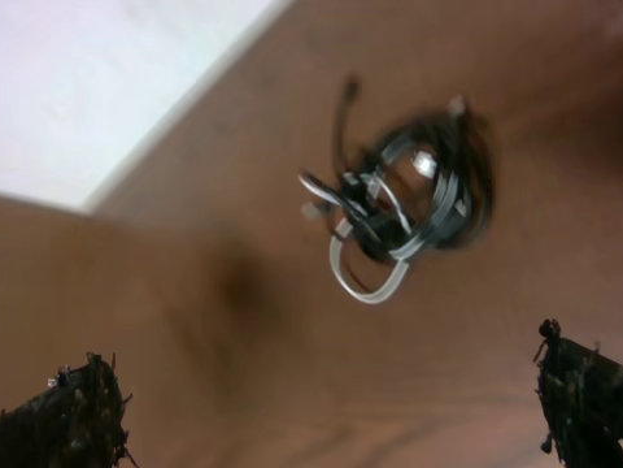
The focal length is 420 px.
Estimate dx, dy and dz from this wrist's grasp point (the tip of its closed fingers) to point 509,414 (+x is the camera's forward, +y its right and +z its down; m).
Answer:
(0.170, 0.125, 0.080)

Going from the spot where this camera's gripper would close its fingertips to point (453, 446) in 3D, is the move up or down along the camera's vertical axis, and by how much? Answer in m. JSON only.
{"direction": "down", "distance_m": 0.111}

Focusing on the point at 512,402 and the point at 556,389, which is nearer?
the point at 556,389

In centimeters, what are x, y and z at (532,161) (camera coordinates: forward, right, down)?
(28.5, 15.2, -4.9)

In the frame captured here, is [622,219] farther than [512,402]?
No

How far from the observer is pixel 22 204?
37.57 inches

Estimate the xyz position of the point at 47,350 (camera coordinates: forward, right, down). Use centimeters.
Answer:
(89.8, -56.2, 24.7)

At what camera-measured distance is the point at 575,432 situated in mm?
73

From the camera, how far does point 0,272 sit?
0.885 metres

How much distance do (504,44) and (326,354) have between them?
0.294m

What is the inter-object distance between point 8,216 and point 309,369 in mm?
869

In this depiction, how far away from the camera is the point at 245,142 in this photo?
55.4 centimetres

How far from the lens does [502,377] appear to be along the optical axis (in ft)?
0.892

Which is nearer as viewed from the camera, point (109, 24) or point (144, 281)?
point (109, 24)

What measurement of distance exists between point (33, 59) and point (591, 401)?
77.2cm

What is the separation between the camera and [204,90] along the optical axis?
67.2cm

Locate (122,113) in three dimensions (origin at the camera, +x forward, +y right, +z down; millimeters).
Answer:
(743, -333, -212)

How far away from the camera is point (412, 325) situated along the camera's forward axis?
32.7 cm

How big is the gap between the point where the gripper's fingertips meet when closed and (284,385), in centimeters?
34.2

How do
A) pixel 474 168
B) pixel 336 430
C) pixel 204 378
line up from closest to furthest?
pixel 474 168, pixel 336 430, pixel 204 378

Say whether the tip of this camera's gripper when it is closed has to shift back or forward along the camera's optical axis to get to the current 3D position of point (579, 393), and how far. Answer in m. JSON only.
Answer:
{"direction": "back", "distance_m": 0.020}

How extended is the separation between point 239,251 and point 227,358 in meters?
0.126

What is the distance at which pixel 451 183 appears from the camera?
0.982 feet

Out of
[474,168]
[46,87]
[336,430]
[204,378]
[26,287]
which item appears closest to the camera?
[474,168]

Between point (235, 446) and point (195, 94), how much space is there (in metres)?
0.529

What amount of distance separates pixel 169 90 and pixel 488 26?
534 mm

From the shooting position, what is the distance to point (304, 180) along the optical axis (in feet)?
1.471
